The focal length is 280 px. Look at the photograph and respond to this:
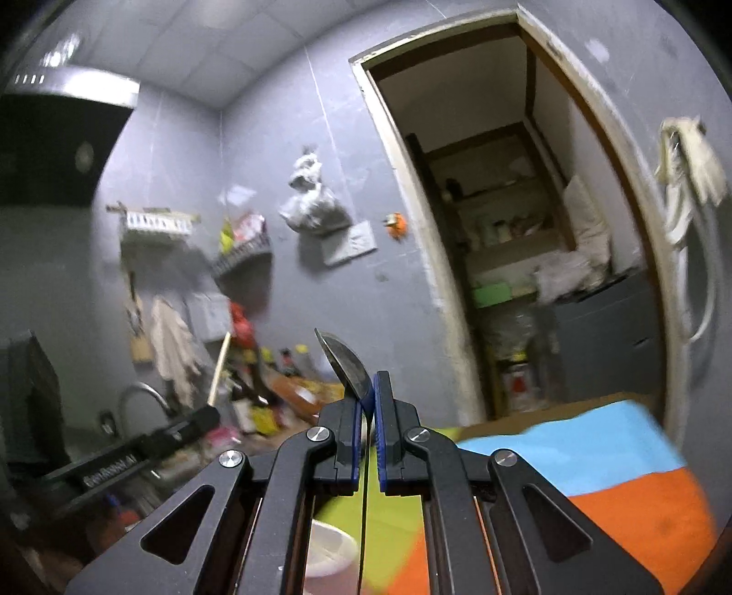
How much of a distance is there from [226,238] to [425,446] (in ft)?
3.477

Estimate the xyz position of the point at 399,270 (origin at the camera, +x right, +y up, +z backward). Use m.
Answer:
(0.100, 0.097, -0.767)

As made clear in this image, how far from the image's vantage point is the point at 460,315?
751 millimetres

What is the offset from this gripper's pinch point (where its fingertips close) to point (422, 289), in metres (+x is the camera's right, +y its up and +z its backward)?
(0.157, 0.079, -0.616)

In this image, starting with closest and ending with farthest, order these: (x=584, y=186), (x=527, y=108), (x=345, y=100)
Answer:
(x=345, y=100)
(x=584, y=186)
(x=527, y=108)

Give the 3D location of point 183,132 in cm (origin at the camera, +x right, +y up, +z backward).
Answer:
(-82.0, 78.6, -90.4)

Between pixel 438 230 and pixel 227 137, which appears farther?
pixel 227 137

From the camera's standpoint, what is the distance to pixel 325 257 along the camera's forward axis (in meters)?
0.860

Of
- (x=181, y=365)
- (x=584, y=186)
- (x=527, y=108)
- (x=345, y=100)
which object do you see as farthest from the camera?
(x=527, y=108)

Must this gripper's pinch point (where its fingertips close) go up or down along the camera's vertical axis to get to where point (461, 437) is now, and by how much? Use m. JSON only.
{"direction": "down", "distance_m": 0.206}

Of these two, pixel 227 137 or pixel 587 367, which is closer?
pixel 587 367

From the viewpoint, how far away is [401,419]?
0.295ft

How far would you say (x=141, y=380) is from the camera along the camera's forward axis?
623 millimetres

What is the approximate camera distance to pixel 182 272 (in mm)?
852

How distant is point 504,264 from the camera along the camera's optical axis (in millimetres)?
1794

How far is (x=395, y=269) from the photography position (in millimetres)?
771

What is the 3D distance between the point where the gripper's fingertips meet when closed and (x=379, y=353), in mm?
687

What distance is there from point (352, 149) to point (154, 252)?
752 millimetres

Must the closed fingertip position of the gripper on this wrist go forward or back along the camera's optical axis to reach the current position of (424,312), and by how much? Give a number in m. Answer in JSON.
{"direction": "forward", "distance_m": 0.616}

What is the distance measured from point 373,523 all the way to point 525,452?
0.789ft

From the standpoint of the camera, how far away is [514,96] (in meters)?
1.330

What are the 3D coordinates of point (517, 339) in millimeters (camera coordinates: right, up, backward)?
(1052, -230, -1712)

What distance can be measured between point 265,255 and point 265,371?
0.413 meters

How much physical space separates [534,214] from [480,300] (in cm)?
75.1

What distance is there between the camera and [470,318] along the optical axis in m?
1.437

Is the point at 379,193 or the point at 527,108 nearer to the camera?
the point at 379,193

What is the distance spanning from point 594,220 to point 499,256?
2.635 ft
